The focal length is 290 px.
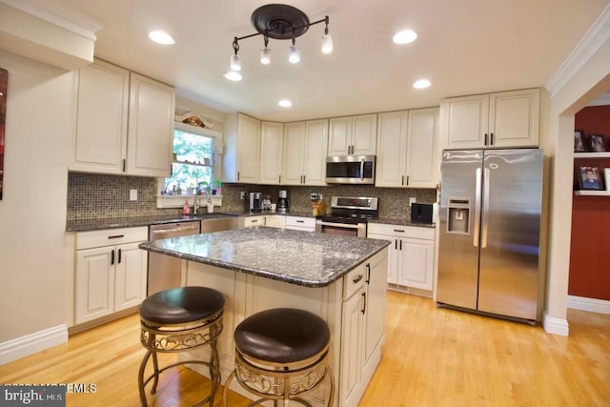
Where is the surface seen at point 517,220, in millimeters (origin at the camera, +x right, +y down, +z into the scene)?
(2040, 165, 2752)

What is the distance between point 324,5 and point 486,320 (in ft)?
10.3

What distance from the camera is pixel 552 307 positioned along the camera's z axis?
266cm

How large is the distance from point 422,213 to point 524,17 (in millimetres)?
2233

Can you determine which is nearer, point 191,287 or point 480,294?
point 191,287

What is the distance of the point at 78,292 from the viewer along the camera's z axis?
7.56ft

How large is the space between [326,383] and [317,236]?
1.00 metres

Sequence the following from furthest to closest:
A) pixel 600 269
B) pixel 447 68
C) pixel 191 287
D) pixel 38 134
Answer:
pixel 600 269 → pixel 447 68 → pixel 38 134 → pixel 191 287

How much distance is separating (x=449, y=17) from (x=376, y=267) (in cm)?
166

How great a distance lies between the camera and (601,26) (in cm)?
179

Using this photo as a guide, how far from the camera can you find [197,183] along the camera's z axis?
390 centimetres

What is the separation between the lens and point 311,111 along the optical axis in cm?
405

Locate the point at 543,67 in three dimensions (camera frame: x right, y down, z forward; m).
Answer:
(2.02, -1.15, 2.42)

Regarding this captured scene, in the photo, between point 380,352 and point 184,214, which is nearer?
point 380,352

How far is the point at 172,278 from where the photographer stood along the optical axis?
2961 mm

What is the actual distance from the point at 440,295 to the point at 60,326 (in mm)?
3506

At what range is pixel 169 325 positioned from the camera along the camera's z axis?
138 centimetres

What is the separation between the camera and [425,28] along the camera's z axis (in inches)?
75.5

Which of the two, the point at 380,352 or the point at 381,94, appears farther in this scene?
the point at 381,94

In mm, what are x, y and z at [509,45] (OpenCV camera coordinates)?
(1499, -1160, 2098)

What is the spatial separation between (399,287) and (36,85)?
4033 millimetres

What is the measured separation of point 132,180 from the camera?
10.3 feet

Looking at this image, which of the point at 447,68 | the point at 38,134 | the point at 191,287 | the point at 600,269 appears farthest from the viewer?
the point at 600,269
